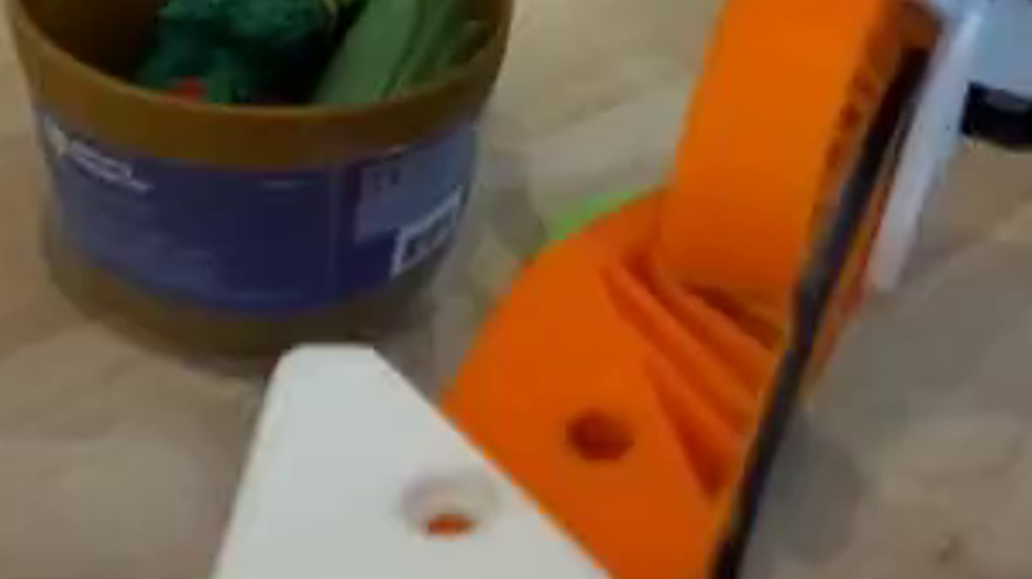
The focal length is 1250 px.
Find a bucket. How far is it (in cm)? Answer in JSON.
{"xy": [252, 220], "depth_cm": 31.2}
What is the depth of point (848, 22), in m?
0.145
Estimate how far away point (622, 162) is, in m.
0.477
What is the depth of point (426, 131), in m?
0.318
